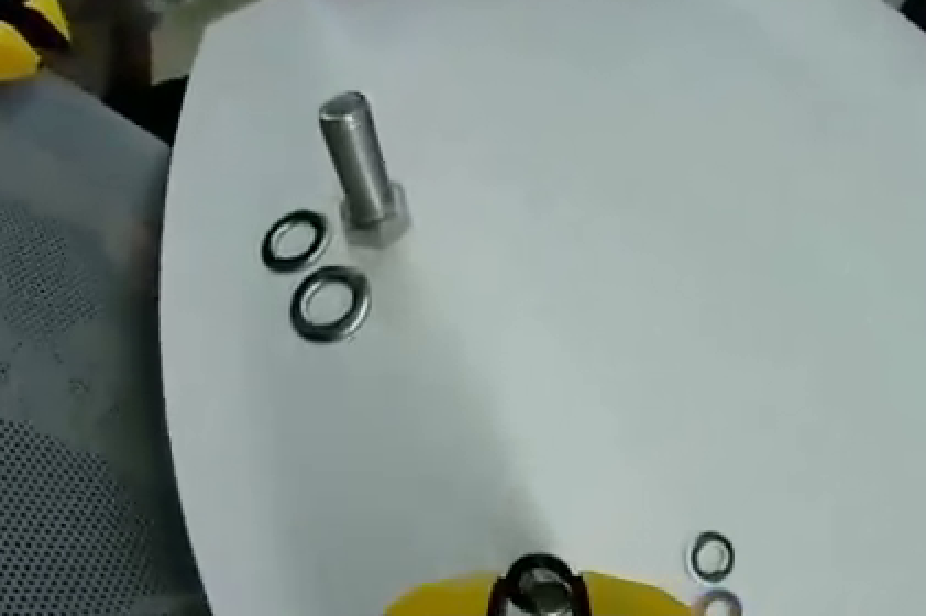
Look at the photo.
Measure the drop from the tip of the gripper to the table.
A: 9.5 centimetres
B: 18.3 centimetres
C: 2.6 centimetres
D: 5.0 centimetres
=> C
